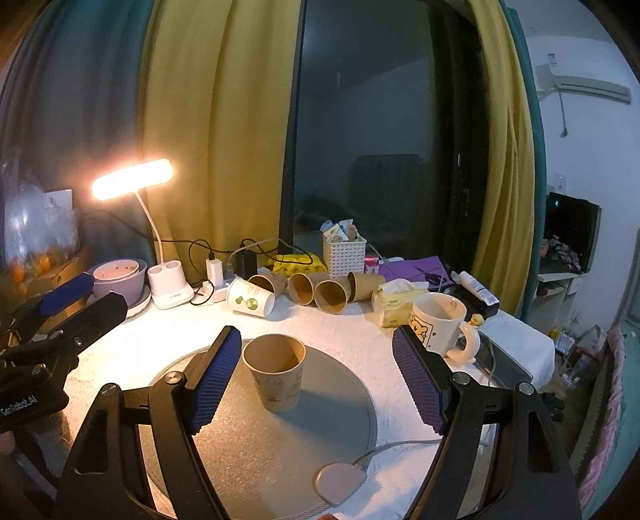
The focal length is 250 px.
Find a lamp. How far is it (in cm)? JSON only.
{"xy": [170, 287], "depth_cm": 50.8}
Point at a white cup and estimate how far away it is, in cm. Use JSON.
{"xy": [247, 299], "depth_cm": 46.5}
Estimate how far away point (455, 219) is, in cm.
99.8
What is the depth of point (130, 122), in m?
0.345
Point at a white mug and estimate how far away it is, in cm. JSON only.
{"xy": [436, 322], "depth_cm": 34.0}
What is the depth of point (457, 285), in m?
0.548
